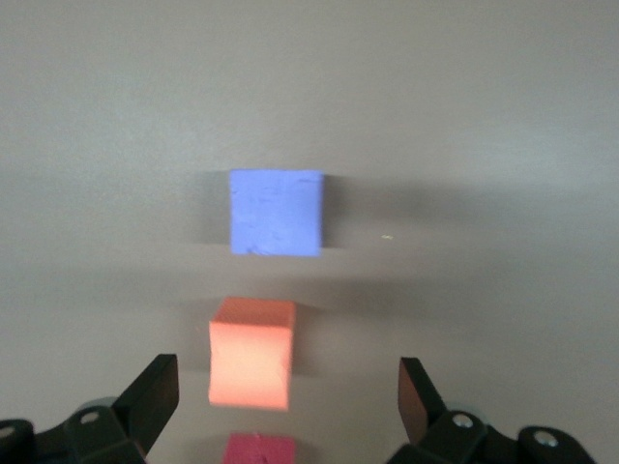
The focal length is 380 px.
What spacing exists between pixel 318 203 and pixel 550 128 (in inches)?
8.17

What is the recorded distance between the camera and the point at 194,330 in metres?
0.328

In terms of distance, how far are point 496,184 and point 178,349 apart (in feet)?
1.010

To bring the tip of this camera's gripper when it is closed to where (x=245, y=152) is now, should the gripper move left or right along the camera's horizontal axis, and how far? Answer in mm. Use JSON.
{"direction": "left", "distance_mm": 44}

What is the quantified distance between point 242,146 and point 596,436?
41.8 centimetres

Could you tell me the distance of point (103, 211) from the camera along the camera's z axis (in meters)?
0.308

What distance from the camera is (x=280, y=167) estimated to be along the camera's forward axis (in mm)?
305

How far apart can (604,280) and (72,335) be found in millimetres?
470

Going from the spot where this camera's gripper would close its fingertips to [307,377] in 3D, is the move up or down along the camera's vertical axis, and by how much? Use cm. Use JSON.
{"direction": "down", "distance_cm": 6.5}

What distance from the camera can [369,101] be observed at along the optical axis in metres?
0.297

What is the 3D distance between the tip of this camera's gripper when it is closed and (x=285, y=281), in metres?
0.160

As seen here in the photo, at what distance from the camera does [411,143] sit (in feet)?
0.995

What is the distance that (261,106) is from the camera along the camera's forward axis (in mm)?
297

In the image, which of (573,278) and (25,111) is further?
(573,278)

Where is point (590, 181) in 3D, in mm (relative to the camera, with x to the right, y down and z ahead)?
(232, -46, 311)

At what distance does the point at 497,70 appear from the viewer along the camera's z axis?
0.967 feet

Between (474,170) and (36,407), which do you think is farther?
(36,407)

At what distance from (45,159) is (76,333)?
0.491ft

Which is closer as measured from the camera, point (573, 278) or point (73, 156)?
point (73, 156)

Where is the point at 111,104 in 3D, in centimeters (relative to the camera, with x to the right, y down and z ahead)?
(-15.9, -10.4, 29.4)

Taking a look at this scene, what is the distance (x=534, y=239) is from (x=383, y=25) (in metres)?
0.216

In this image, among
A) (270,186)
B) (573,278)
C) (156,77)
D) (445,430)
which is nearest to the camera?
(445,430)

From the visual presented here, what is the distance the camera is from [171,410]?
145mm

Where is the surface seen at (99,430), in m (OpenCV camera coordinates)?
(-0.057, 0.052, 0.100)

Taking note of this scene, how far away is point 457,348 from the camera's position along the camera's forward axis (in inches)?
13.14

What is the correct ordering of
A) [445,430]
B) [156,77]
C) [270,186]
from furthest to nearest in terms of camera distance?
[156,77], [270,186], [445,430]

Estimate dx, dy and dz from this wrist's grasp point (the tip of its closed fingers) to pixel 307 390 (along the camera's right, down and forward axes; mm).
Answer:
(5, 77, 174)
